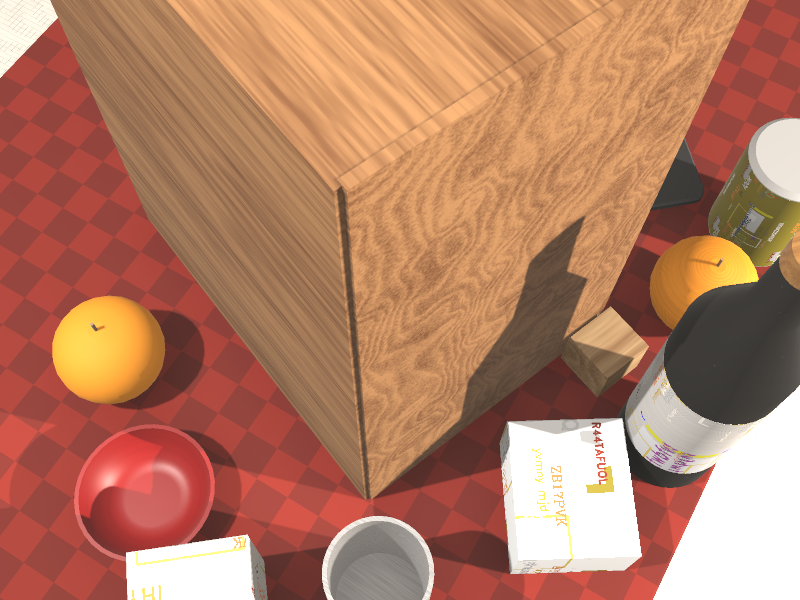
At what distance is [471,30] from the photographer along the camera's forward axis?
35.7 centimetres

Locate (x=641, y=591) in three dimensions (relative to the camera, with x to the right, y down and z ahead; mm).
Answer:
(171, 206, 689)

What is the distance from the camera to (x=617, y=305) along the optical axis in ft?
2.57

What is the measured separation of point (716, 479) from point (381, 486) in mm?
916

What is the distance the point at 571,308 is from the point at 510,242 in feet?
0.67

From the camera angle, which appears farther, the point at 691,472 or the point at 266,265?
the point at 691,472

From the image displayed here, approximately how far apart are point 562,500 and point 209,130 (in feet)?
1.21

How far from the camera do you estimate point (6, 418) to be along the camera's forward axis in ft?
2.43

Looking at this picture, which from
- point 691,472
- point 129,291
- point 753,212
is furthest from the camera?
point 129,291

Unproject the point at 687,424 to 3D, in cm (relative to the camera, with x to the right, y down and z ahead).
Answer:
(17.9, 7.7, 60.7)

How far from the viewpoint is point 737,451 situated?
148.6 cm

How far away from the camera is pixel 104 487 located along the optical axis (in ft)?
2.32

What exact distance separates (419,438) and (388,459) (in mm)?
28

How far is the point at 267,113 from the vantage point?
341mm

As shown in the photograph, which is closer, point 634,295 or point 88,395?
point 88,395

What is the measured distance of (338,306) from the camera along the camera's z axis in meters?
0.42

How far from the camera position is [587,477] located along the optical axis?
0.67 m
